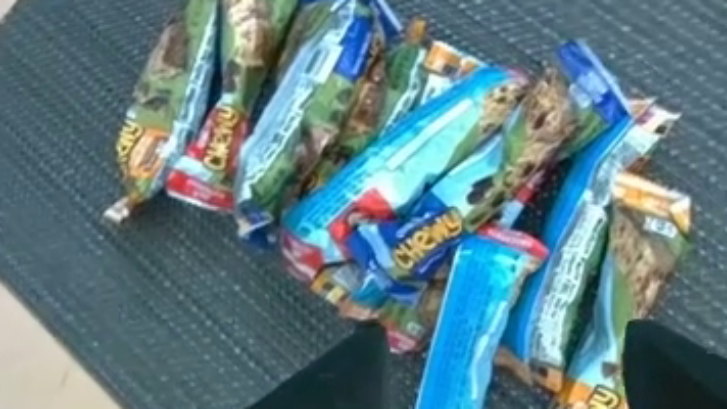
Point (x=54, y=113) vs the blue-wrapped bar seen at (x=458, y=371): is the first one farther from the camera? Write 1 for yes and 0 for no. Answer: 1
Point (x=470, y=287) vs point (x=348, y=46): is the first one farther from the camera? Write 1 for yes and 0 for no. Answer: 0
Point (x=717, y=232) vs point (x=725, y=365): is the first one farther from the camera? Write 1 for yes and 0 for no. Answer: 1
